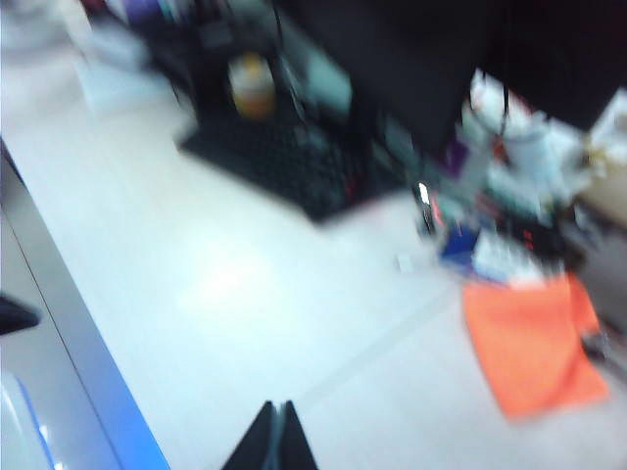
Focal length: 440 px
Q: How far away from the viewer does the rag at (534, 343) sit? Use m. Tell me briefly.
A: 0.630 metres, roughly.
Q: Which is closer to the camera if you compare the spot at (255, 230) and the spot at (527, 368)? Tell me briefly.
A: It looks like the spot at (527, 368) is nearer.
Q: Give me the range from the camera to the table at (246, 295). Use m. Tell me briefly.
A: Depth: 0.687 metres.
Q: Who is nearer to the camera, the spot at (595, 387) or the spot at (510, 218)? Tell me briefly.
A: Closer: the spot at (595, 387)
Q: Is it more than 0.3 metres from the camera to the spot at (323, 441)? True or false?
A: True
Q: How far back from the lens is the spot at (446, 446)? Use m. Tell me briefly.
A: Close to 0.564 metres.
Q: distance camera the spot at (246, 143)
Use m. Tell me briefly.
A: The camera is 0.854 metres from the spot at (246, 143).
